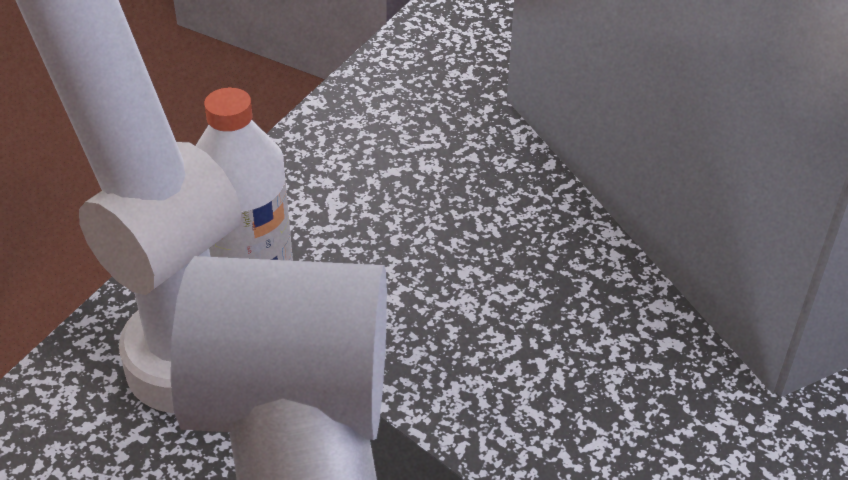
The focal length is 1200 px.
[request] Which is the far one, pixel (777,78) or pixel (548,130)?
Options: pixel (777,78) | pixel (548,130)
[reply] pixel (548,130)
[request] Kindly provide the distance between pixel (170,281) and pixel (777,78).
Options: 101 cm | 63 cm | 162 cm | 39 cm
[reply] 39 cm
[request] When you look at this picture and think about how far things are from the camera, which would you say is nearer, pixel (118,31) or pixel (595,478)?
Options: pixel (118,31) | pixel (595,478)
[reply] pixel (118,31)
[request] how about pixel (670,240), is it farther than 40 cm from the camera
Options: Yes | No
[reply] Yes
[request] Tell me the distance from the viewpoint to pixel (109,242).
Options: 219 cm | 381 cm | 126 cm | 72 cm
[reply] 72 cm
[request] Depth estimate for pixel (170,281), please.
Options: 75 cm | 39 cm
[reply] 75 cm
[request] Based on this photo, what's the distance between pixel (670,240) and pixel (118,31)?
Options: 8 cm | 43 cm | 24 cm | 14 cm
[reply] 43 cm
